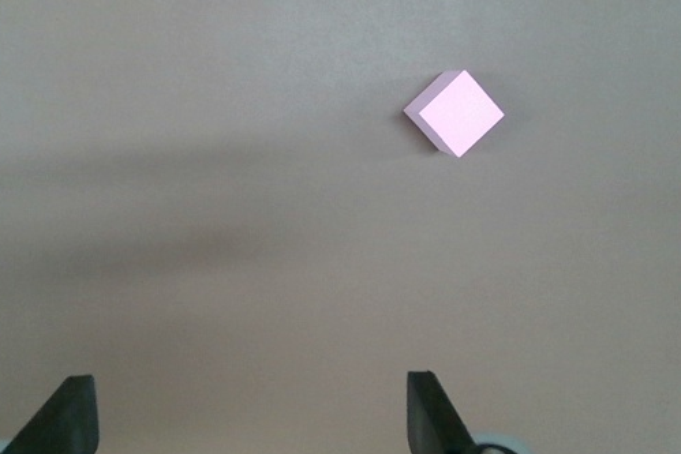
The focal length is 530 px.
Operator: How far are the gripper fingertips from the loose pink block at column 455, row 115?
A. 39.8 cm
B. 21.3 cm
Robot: A
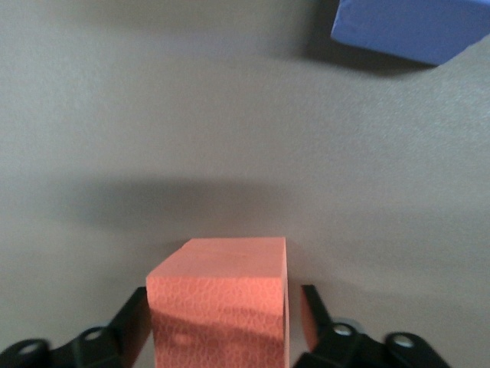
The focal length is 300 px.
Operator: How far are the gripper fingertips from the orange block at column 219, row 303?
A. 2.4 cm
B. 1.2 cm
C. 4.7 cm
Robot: C
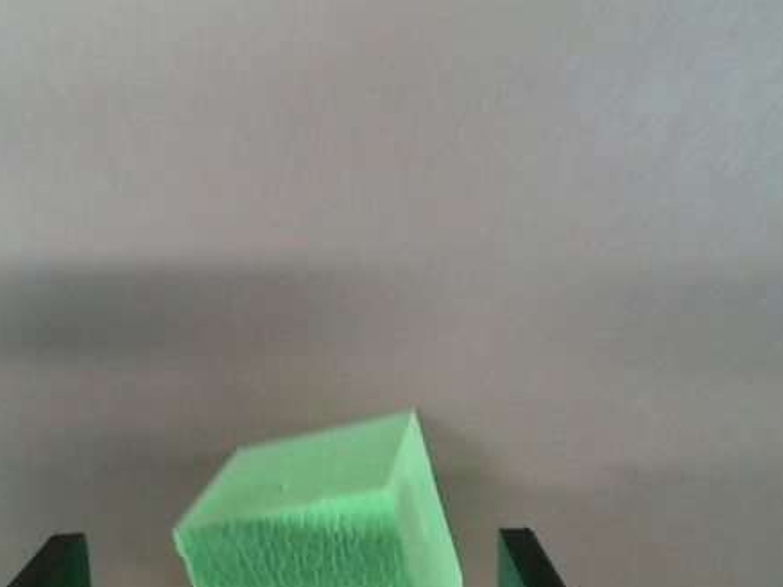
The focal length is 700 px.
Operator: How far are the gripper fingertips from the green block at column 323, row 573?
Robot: 1.2 cm
